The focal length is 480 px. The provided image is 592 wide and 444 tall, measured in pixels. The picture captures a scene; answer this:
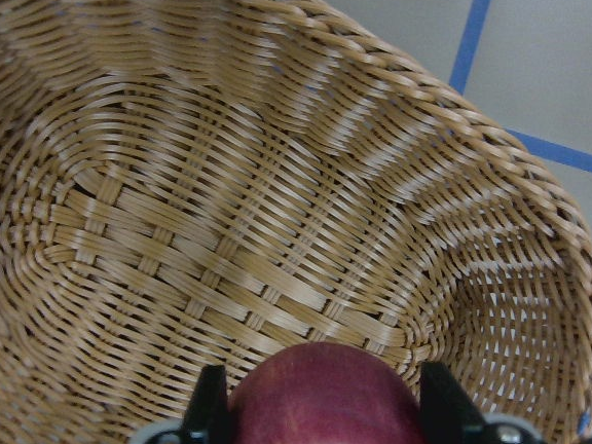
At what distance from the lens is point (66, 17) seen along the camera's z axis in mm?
173

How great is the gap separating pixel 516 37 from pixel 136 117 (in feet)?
0.674

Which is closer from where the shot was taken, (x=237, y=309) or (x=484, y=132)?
(x=484, y=132)

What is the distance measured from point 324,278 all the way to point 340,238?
22mm

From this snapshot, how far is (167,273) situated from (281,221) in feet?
0.202

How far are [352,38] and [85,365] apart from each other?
194 millimetres

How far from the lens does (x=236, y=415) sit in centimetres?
14.3

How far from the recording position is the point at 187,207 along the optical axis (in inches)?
8.99

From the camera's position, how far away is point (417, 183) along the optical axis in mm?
235

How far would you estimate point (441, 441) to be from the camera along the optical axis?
0.132m

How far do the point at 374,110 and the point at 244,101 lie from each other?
0.062 metres

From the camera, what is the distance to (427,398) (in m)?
0.144

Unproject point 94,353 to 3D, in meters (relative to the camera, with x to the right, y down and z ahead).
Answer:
(-0.098, 0.064, 0.231)

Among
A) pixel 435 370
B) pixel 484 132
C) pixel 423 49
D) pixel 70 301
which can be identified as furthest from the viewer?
pixel 423 49

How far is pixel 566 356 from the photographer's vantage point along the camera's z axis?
0.779 ft

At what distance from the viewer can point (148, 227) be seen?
229 millimetres

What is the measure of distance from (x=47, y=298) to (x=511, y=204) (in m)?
0.220

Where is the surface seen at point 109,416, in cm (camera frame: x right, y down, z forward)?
(-9.3, 9.7, 23.8)

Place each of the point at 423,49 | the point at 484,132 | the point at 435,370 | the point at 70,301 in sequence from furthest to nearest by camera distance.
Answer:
the point at 423,49, the point at 70,301, the point at 484,132, the point at 435,370

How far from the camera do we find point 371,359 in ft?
0.517

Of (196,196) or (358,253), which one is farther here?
(358,253)

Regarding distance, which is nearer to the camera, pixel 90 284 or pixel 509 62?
pixel 90 284

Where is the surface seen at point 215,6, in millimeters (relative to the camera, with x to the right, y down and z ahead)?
(-30, -80, 176)
